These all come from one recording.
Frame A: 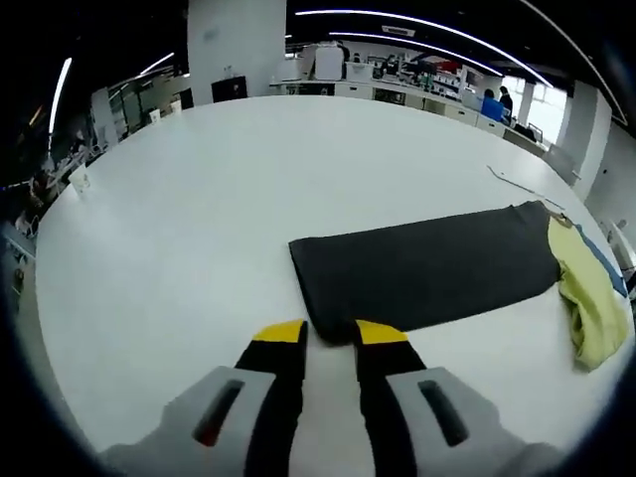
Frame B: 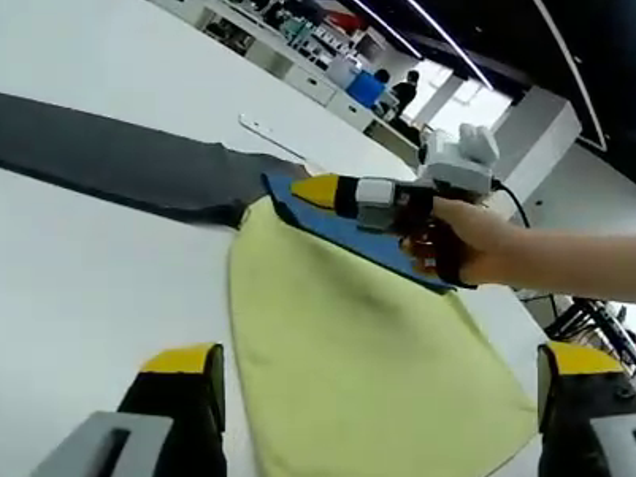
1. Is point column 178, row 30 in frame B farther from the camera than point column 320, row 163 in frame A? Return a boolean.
True
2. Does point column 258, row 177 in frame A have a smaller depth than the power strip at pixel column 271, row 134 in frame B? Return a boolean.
True
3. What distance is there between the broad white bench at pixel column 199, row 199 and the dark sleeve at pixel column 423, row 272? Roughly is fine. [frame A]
Roughly 25 centimeters
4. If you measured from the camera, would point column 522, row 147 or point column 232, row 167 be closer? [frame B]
Point column 232, row 167
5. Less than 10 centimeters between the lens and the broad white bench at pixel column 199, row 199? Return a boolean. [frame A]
False
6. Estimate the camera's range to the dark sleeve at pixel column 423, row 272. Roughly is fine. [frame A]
Roughly 15 centimeters
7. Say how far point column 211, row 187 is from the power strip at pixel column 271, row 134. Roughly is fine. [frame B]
Roughly 27 centimeters
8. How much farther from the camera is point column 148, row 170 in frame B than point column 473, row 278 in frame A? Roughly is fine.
11 centimeters
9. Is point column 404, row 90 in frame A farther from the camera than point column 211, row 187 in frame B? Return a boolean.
True
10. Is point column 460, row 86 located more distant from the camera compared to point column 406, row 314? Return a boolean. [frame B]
True
